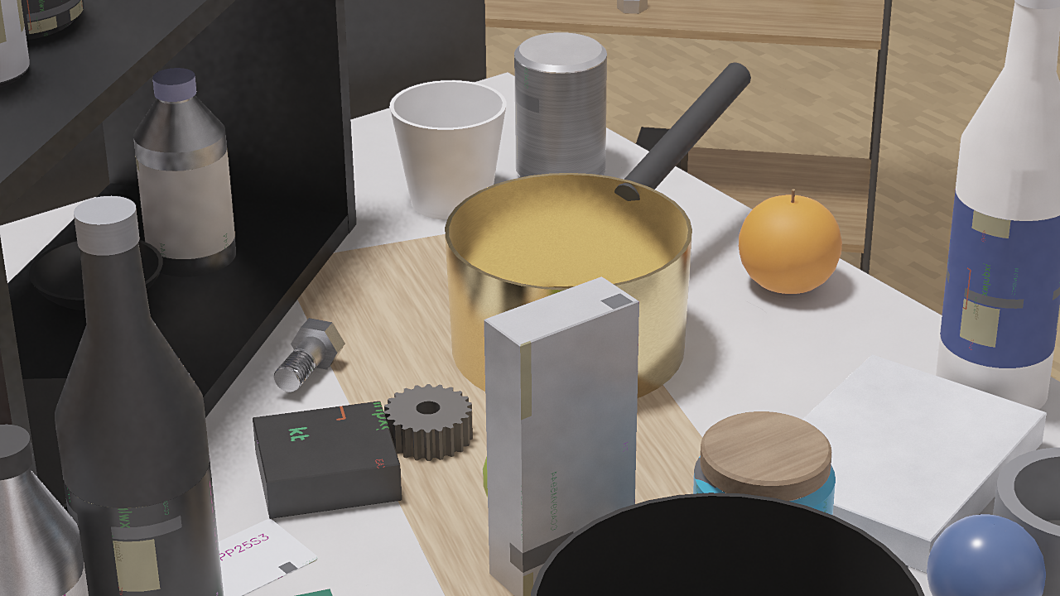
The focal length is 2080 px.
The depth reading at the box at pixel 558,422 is 1.2 m.
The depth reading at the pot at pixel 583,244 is 1.5 m.
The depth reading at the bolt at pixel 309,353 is 1.4 m.
